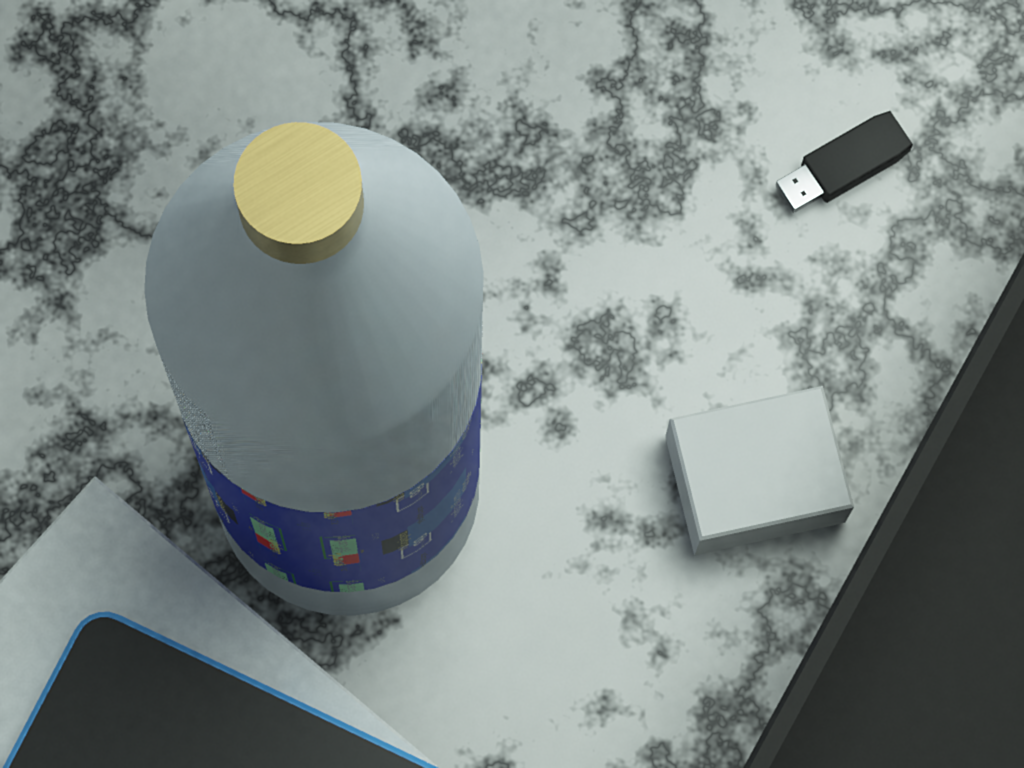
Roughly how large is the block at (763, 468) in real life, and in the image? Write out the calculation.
Real size ≈ 5.4 cm
Endpoints: (678, 487), (839, 452)
Apparent size = √((839 - 678)² + (487 - 452)²) = 165 px
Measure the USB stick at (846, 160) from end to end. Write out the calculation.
Real size ≈ 4.8 cm
Endpoints: (783, 197), (902, 129)
Apparent size = √((902 - 783)² + (197 - 129)²) = 137 px
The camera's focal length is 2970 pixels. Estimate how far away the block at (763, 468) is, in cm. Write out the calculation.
Depth = focal length · real size / apparent size = 2970 · 5.4 / 165 = 97.2 cm
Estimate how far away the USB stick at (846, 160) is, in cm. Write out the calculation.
Depth = focal length · real size / apparent size = 2970 · 4.8 / 137 = 104.1 cm
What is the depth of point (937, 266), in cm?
101.9
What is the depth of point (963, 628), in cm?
98.4
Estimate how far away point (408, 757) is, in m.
0.901
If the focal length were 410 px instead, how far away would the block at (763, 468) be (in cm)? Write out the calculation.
Depth = focal length · real size / apparent size = 410 · 5.4 / 165 = 13.4 cm
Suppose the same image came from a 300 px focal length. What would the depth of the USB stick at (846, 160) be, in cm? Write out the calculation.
Depth = focal length · real size / apparent size = 300 · 4.8 / 137 = 10.5 cm
